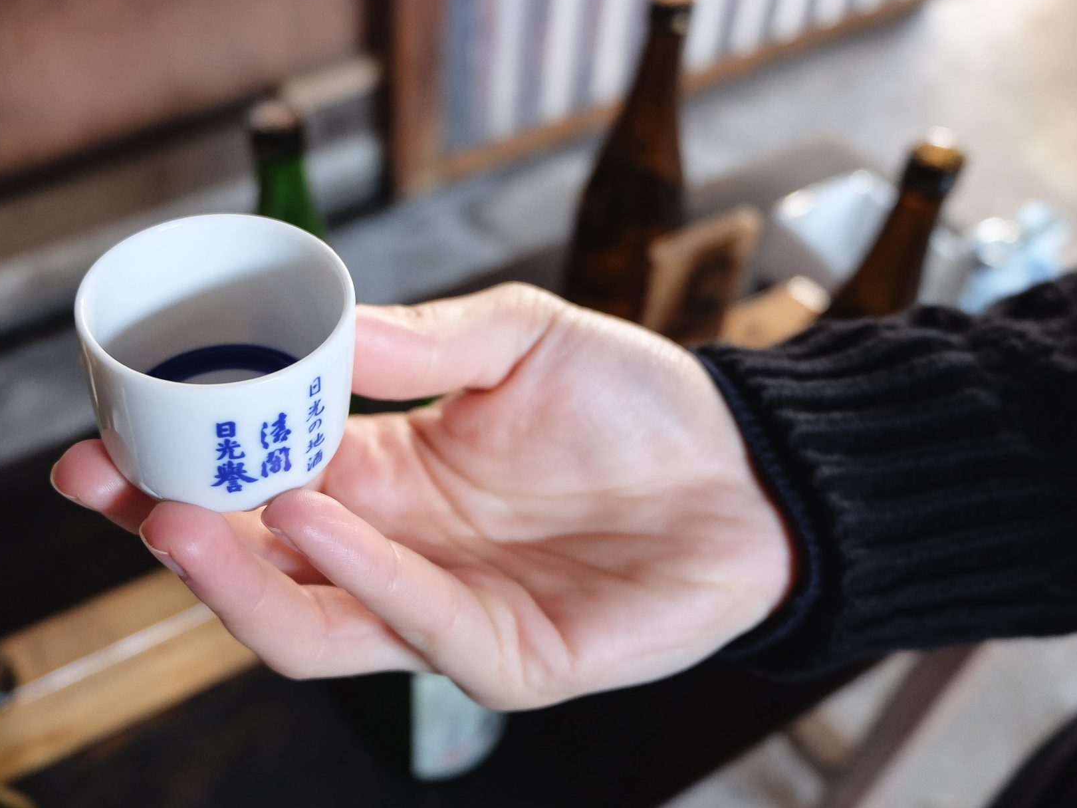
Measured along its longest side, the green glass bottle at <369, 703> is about 28.2 centimetres.
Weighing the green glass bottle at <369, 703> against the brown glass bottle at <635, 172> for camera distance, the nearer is the green glass bottle.
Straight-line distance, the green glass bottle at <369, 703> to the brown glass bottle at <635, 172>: 32.6 centimetres.
